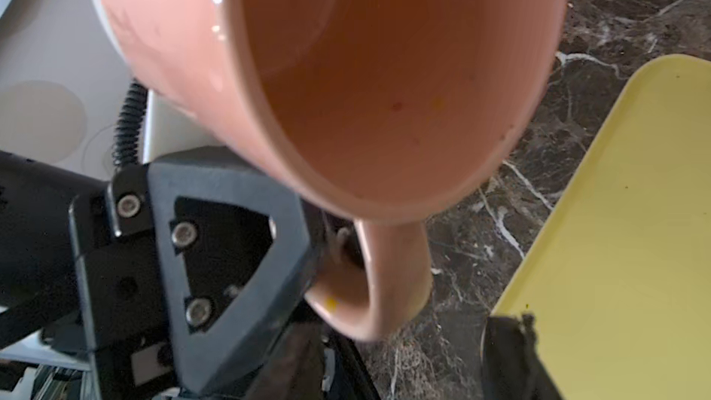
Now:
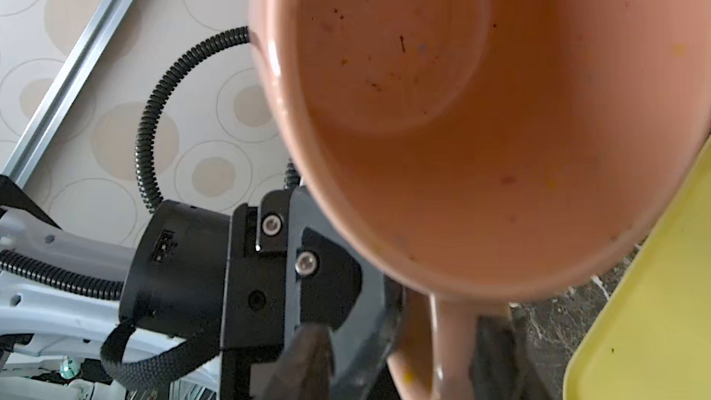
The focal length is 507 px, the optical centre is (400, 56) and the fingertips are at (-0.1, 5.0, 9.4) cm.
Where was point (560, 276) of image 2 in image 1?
[453, 184]
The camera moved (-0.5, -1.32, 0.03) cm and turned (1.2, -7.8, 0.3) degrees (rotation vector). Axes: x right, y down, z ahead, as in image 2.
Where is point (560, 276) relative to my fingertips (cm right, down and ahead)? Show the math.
Match in image 1: (453, 184)
Lens distortion: small
Corrected for the turn = (453, 184) rotated by (-1.2, 7.8, -0.3) degrees = (525, 198)
Shift in y = 198 - 276 = -78 px
Pixels from centre = 198 - 56 = 142 px
Depth = (focal length * move down - pixels from centre * move ahead) / shift = (507 * (-1.32) - 142 * 0.03) / (-78) = (-669.24 - 4.26) / (-78) = -673.5 / (-78) = 8.6 cm
Right of the camera: about 2.7 cm
Down from the camera: about 3.5 cm
From the fingertips = (right, down, depth) - fingertips = (2.7, 3.5, 8.6) - (-0.1, 5.0, 9.4) = (2.8, -1.5, -0.8) cm
Is that point where the fingertips would close? maybe
